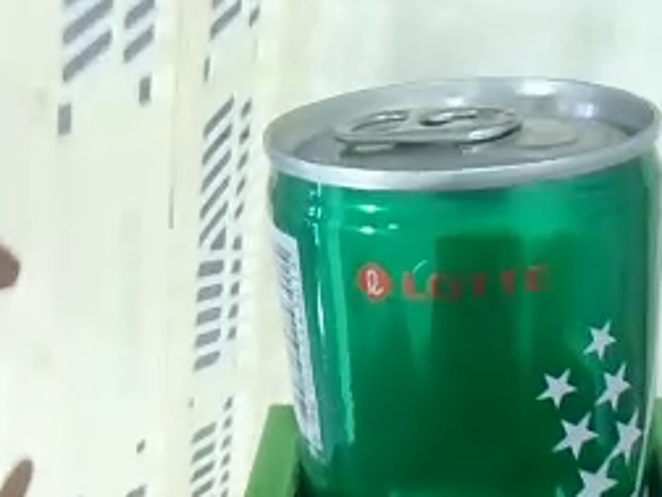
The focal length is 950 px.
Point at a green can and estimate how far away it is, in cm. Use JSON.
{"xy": [463, 224], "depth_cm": 10.3}
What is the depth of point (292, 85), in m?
0.409
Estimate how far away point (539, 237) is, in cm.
10.4
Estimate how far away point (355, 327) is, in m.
0.110
